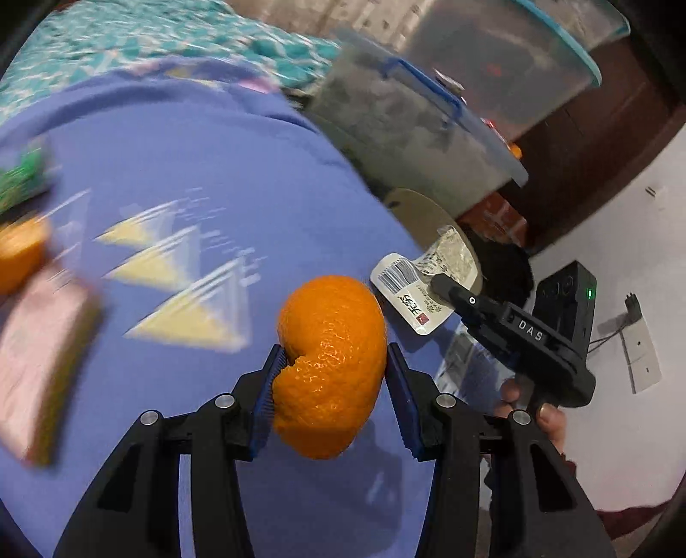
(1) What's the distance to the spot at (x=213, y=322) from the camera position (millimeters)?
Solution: ~158 mm.
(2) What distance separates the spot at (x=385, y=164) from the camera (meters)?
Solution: ~0.469 m.
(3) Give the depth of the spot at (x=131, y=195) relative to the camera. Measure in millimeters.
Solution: ~166 mm.
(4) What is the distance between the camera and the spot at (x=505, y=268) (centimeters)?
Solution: ~80.1 cm.
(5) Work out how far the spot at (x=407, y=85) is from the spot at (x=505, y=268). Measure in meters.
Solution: ~0.725 m.
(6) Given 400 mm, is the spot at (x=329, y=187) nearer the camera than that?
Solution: Yes.
